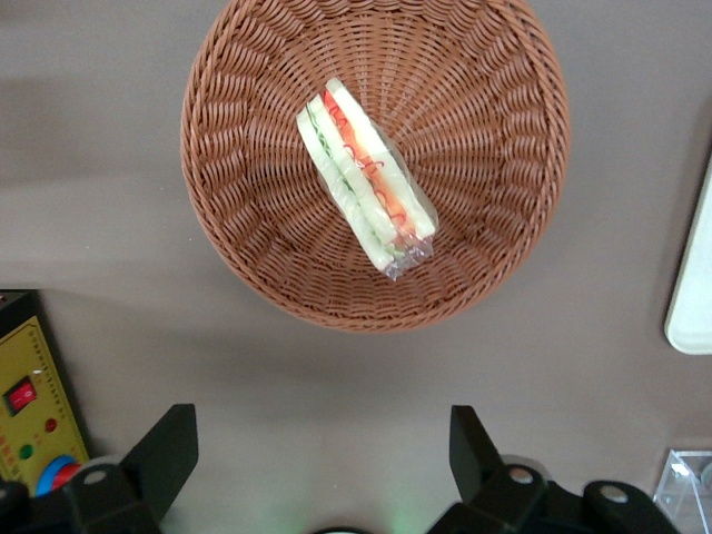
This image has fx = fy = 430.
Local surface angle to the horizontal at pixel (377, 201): 42°
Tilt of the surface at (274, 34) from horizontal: 63°
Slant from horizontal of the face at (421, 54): 4°
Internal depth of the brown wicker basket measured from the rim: 4 cm
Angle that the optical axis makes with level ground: 67°
